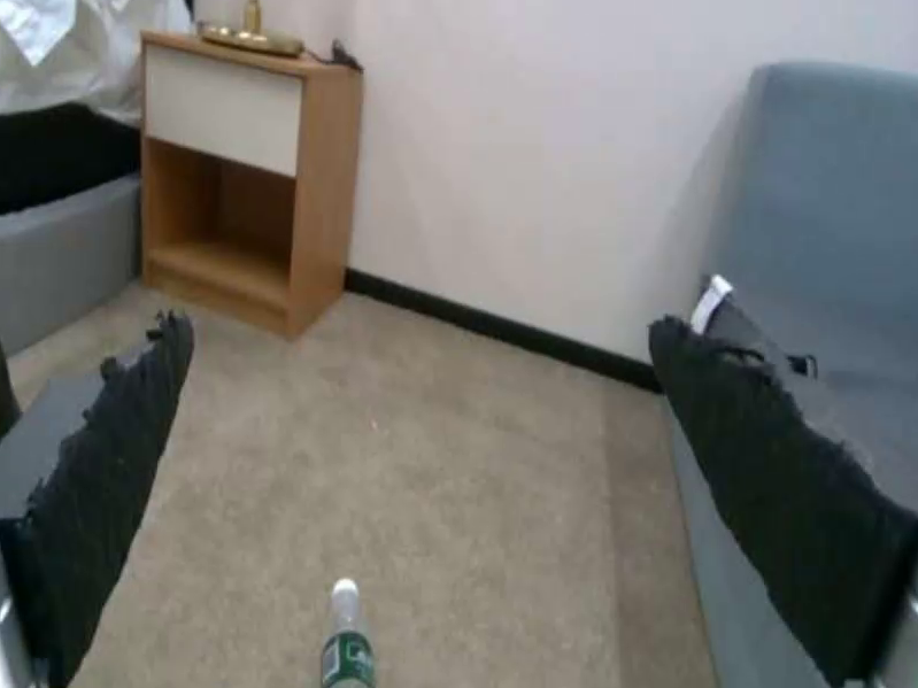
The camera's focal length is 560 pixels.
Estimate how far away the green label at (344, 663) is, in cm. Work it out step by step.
Physical span ~ 5.2 cm
Edge pixels: (322, 663), (372, 663)
Apparent span = 372 - 322 = 50 px
Distance from the camera = focal length * physical span / apparent span = 560 * 5.2 / 50 = 58.2 cm
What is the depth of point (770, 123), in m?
1.025
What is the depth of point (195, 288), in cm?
129.0
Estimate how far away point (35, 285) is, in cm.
103.2
